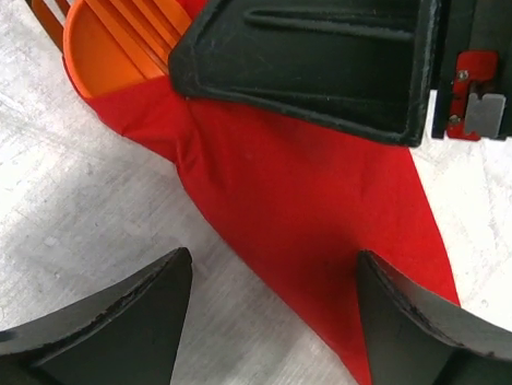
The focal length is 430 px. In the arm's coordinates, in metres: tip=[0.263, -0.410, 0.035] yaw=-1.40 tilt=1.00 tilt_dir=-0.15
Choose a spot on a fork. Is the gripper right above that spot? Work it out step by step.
Fork: pixel (157, 36)
Where the gripper would land: (265, 256)
Error right in the picture ≈ -0.041 m
Error up in the picture ≈ 0.068 m
Picture right, in the arm's axes = (cos(yaw), sin(yaw)) = (cos(-1.40), sin(-1.40)) = (0.170, -0.985)
Picture up, in the arm's axes = (-sin(yaw), cos(yaw)) = (0.985, 0.170)
Move = error right * picture right + error up * picture up = -0.041 * (0.170, -0.985) + 0.068 * (0.985, 0.170) = (0.060, 0.052) m
New position = tip + move = (0.263, -0.410) + (0.060, 0.052) = (0.323, -0.358) m
Distance to move = sqrt(0.060^2 + 0.052^2) = 0.079 m
Lined up (within 0.02 m)? 0.079 >= 0.02, so no
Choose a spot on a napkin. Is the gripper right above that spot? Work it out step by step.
Napkin: pixel (298, 195)
Where the gripper would land: (265, 256)
Error right in the picture ≈ 0.008 m
Error up in the picture ≈ 0.022 m
Picture right, in the arm's axes = (cos(yaw), sin(yaw)) = (cos(-1.40), sin(-1.40)) = (0.170, -0.985)
Picture up, in the arm's axes = (-sin(yaw), cos(yaw)) = (0.985, 0.170)
Move = error right * picture right + error up * picture up = 0.008 * (0.170, -0.985) + 0.022 * (0.985, 0.170) = (0.023, -0.004) m
New position = tip + move = (0.263, -0.410) + (0.023, -0.004) = (0.286, -0.414) m
Distance to move = sqrt(0.023^2 + (-0.004)^2) = 0.023 m
Lined up (within 0.02 m)? 0.023 >= 0.02, so no
